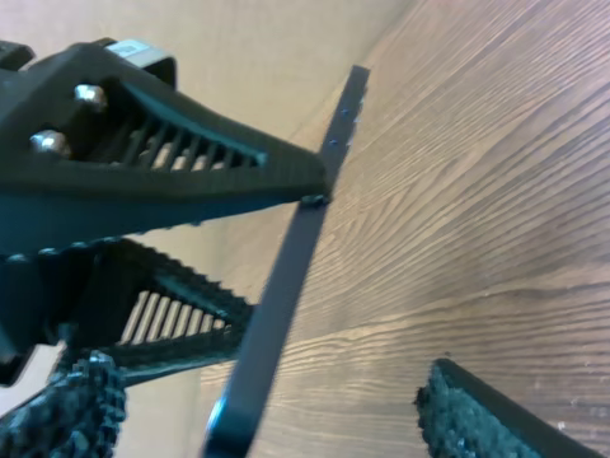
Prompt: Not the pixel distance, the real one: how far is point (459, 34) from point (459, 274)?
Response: 23.3 centimeters.

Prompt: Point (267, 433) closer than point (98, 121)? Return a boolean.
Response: False

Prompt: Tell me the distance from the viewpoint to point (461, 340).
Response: 29.9 centimeters.

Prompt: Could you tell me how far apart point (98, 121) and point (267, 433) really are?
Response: 49.8 centimeters.

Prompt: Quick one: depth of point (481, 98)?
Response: 34.9 centimeters.

